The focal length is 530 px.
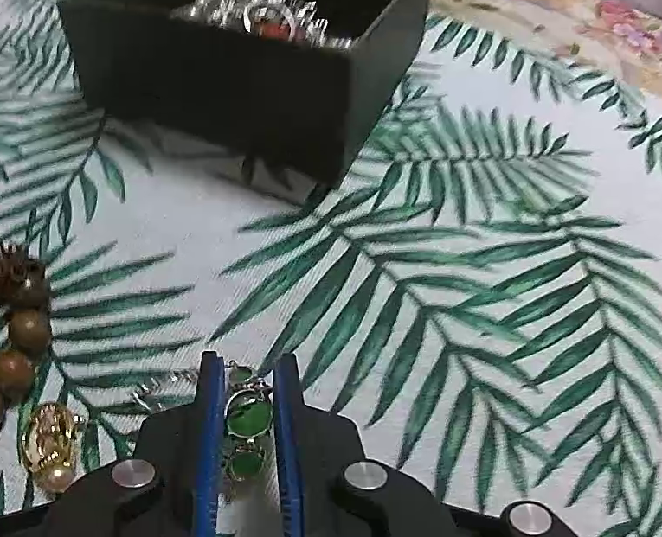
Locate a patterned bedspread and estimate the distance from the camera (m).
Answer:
(555, 3), 1.052 m

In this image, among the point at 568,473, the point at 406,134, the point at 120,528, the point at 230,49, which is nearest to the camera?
the point at 120,528

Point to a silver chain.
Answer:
[249, 418]

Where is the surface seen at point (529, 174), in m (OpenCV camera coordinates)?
(0.085, -0.038, 0.212)

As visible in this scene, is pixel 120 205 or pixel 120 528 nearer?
pixel 120 528

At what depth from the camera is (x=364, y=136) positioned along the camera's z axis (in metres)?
0.206

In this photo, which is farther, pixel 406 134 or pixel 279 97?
pixel 406 134

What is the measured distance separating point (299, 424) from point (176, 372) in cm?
6.3

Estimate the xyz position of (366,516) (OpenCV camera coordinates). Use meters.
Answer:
(0.007, 0.039, 0.077)

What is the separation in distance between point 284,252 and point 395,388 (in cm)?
5.9

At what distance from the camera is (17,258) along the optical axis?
14.9 cm

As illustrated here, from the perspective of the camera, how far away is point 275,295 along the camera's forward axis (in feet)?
0.544

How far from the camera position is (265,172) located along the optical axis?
200 mm

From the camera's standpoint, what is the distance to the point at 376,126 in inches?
8.74

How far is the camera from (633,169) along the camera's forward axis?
223 mm

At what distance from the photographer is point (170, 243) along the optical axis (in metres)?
0.175

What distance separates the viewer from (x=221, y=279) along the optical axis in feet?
0.550

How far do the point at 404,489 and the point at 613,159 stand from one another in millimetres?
209

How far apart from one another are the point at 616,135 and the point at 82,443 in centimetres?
26.6
